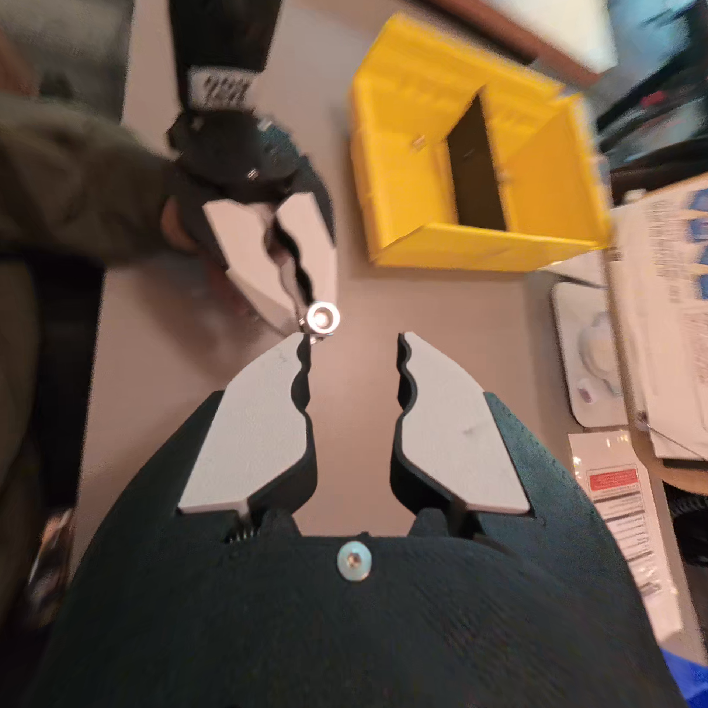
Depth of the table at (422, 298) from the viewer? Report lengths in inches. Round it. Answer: ~14 in
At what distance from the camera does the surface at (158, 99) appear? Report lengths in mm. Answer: ~287 mm
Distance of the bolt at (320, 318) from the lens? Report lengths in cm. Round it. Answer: ~15 cm
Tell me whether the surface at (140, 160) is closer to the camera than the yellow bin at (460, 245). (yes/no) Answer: yes
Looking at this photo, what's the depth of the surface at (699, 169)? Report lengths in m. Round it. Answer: ~1.44 m
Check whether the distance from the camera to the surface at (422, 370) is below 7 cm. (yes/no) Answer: no
